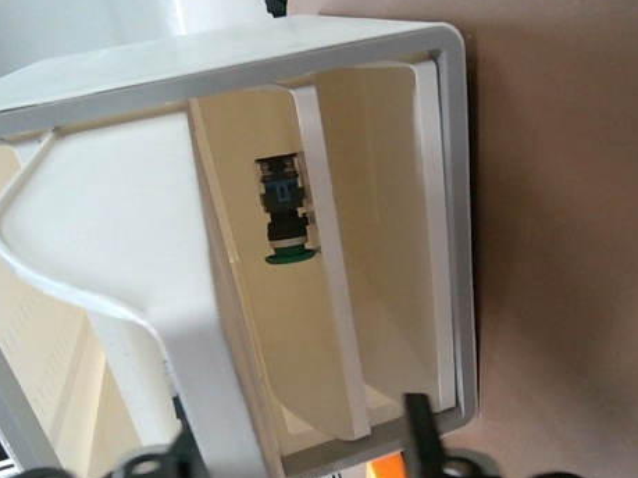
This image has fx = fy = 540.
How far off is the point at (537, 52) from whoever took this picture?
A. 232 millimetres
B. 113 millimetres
A
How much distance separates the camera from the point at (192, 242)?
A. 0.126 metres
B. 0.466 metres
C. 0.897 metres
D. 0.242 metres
A
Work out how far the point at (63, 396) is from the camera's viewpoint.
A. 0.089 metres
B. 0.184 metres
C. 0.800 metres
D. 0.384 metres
D
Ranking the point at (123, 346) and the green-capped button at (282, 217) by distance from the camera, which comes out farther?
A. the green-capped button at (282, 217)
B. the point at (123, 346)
A
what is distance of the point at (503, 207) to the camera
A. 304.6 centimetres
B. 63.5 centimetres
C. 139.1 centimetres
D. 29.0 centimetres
D
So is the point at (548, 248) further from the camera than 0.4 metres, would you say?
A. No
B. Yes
A
